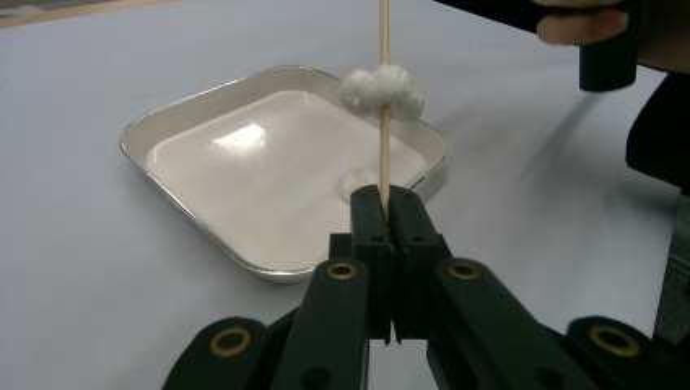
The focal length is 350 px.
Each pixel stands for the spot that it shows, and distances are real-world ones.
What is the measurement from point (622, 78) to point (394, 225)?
17.4 cm

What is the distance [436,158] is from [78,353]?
19.8 centimetres

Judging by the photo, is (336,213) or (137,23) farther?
(137,23)

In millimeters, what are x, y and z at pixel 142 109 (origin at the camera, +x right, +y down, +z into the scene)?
(-142, -60, 245)

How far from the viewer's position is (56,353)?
0.13 metres

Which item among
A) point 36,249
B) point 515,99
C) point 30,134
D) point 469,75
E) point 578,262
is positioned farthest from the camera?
point 469,75

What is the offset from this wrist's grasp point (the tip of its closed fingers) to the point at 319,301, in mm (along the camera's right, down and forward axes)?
(-14, 11, -52)

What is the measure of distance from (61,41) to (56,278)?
0.26m

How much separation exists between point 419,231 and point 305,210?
0.387 feet

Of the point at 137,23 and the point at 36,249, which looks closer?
the point at 36,249

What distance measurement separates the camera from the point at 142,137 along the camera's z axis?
0.21 metres

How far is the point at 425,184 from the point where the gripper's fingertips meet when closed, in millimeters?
114

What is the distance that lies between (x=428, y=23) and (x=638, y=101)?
0.778 ft

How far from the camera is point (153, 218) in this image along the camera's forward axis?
0.589 feet

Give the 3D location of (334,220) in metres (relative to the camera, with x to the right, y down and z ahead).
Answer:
(-0.006, 0.013, 0.188)

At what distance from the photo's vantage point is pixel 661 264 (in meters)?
0.19

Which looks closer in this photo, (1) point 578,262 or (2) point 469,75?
(1) point 578,262

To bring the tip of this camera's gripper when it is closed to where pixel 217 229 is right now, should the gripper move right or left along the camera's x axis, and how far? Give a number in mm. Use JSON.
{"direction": "left", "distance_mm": 74}

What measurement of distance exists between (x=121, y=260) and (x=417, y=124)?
0.18 m

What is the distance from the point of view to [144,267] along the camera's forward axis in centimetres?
15.9

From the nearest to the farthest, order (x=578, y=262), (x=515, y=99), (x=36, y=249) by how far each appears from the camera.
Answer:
1. (x=36, y=249)
2. (x=578, y=262)
3. (x=515, y=99)

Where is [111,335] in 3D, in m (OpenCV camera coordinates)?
(-0.091, 0.055, 0.137)

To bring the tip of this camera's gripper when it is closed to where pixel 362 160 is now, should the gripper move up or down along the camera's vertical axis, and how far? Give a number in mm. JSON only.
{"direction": "up", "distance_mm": 30}

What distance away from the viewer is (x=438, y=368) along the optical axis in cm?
7.1

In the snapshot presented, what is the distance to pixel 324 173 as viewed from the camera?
0.21 metres

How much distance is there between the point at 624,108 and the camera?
318 mm

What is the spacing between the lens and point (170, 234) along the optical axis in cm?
17.3
